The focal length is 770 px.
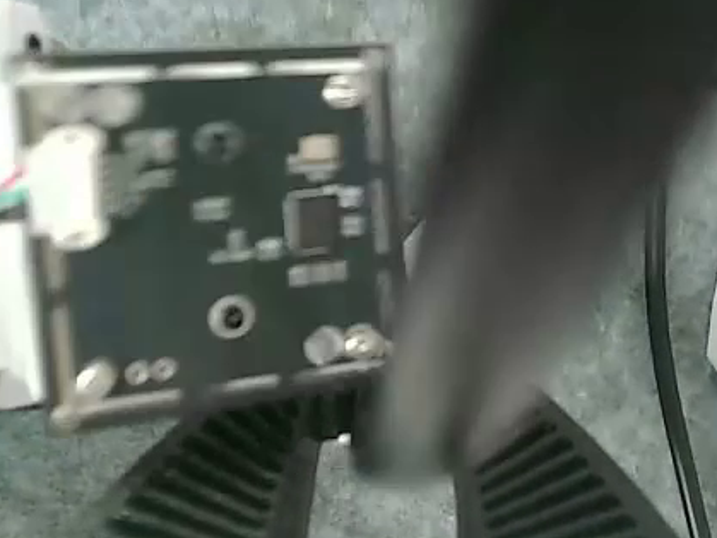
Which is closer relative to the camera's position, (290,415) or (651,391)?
(290,415)

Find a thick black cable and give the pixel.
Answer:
(563, 100)

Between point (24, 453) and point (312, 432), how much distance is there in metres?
0.149

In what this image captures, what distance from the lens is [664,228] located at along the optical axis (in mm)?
209

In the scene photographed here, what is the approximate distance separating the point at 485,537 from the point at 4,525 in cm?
18.2

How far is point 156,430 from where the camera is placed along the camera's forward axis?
8.80 inches

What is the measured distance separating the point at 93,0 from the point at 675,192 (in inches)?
6.71

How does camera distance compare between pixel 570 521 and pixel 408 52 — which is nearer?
pixel 570 521

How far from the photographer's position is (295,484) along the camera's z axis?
98 mm

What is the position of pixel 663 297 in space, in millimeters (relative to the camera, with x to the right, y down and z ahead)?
(84, 8, 207)

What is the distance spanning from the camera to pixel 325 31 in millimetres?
214

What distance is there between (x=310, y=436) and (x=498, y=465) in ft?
0.083

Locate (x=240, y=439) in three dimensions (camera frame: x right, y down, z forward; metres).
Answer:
(-0.015, 0.021, 0.101)

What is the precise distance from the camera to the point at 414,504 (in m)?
0.218

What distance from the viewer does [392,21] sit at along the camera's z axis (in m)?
0.212

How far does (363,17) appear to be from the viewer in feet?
0.698

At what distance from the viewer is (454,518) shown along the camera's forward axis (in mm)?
218
